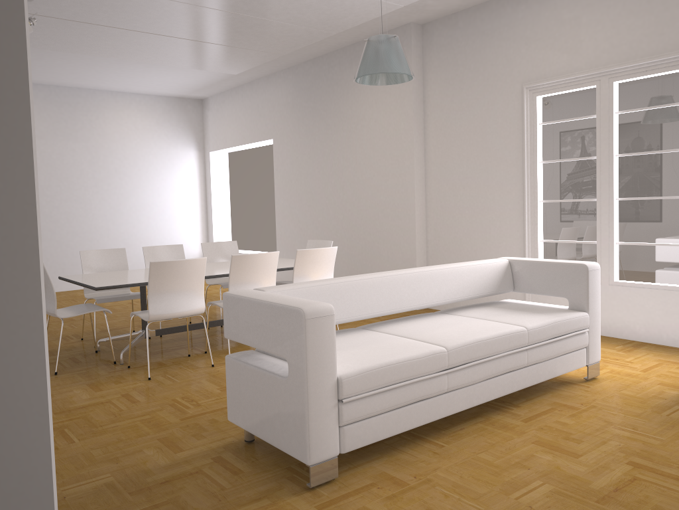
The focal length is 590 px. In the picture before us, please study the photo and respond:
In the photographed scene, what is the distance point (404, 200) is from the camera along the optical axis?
7.37 metres

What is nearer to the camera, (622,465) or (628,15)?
(622,465)

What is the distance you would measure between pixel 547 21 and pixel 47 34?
212 inches

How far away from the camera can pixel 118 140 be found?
10632 millimetres

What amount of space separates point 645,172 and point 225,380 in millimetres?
4067

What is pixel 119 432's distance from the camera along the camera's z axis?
3503 mm

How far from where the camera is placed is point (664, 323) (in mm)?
5176

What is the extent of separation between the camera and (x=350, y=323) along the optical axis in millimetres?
6570

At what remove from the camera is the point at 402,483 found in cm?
276

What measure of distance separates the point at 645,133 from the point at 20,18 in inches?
231

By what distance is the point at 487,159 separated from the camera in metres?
6.55

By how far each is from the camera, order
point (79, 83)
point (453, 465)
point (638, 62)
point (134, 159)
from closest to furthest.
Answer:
1. point (453, 465)
2. point (638, 62)
3. point (79, 83)
4. point (134, 159)

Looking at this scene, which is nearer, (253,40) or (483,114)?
(483,114)

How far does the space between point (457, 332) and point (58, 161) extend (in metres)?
8.72

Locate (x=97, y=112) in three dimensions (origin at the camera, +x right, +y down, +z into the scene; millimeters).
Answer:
(-4283, -2296, 10389)

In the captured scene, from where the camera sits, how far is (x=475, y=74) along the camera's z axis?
260 inches

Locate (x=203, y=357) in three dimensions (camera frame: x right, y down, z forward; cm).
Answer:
(-122, 102, 524)

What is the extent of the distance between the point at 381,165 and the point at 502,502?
553 cm

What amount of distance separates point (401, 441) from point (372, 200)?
4.89m

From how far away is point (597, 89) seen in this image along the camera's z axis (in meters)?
5.53

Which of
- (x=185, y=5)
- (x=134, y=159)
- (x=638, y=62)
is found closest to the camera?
(x=638, y=62)

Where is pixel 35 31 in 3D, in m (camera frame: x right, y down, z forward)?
(-3.34, -2.32, 6.46)

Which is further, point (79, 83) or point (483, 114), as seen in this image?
point (79, 83)
